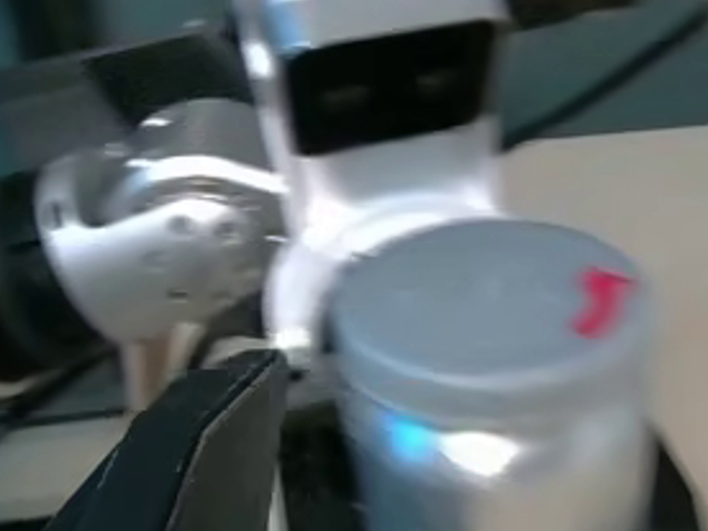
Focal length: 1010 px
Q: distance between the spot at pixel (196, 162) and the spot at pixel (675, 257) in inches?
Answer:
about 14.9 inches
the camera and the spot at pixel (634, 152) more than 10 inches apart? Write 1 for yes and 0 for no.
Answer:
1
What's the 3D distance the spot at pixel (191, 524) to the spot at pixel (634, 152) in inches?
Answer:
about 26.1 inches
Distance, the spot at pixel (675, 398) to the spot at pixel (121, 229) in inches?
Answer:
about 11.3 inches
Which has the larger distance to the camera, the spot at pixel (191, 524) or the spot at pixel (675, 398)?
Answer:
the spot at pixel (675, 398)
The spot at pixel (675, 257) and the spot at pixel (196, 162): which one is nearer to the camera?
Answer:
the spot at pixel (196, 162)
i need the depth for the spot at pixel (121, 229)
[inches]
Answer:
about 11.1 inches
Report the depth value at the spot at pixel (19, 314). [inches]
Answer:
about 11.7 inches
